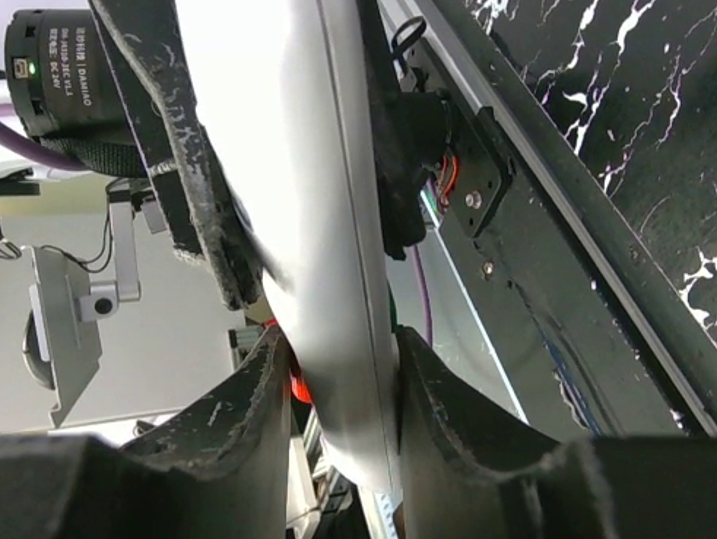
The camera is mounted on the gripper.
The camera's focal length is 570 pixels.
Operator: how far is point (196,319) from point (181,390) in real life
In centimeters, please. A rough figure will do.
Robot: 32 centimeters
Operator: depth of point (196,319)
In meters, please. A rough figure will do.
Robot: 2.48 meters
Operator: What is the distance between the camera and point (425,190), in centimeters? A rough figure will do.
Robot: 54 centimeters
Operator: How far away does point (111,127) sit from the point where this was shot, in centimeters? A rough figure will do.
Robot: 22 centimeters
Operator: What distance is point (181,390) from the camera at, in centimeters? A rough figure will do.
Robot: 232 centimeters
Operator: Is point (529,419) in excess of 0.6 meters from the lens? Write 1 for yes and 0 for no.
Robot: 0
